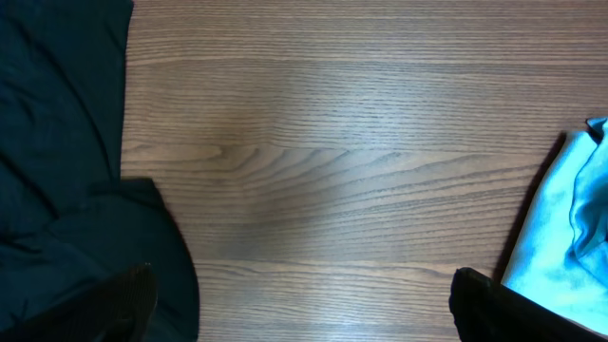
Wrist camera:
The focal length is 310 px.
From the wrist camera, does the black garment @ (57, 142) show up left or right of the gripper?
From what I can see, left.
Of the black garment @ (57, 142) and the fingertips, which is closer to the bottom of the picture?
The fingertips are closer to the bottom edge than the black garment @ (57, 142).
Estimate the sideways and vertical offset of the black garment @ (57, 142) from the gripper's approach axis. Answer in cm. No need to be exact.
It's 25 centimeters left and 4 centimeters down in the gripper's frame.
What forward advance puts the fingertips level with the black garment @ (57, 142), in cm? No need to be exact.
22 centimeters along the approach axis.
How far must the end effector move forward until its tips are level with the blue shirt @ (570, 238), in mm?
I'd say 183 millimeters.
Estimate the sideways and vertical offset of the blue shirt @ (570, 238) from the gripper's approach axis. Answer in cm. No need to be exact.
In gripper coordinates, pointing the fingers straight at the blue shirt @ (570, 238) calls for a shift of 27 centimeters right and 13 centimeters down.
